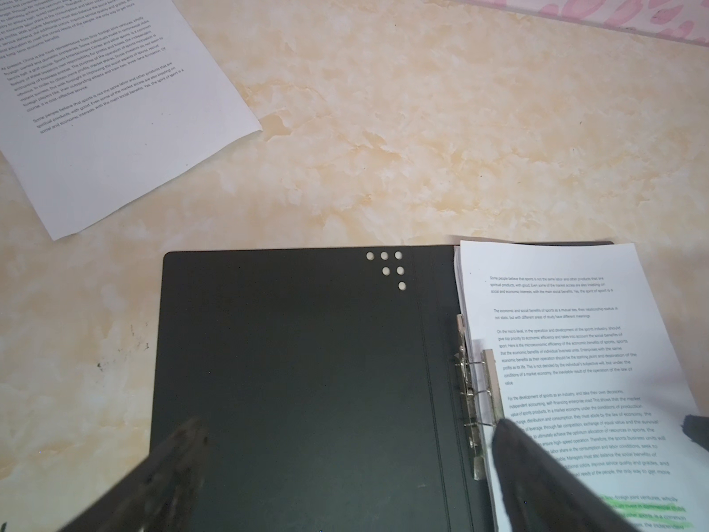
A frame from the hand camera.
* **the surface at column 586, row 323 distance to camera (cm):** 31.8
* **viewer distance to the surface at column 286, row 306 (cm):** 26.8
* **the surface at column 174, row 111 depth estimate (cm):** 29.8
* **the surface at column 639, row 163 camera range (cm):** 40.1
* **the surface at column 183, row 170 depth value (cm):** 28.4
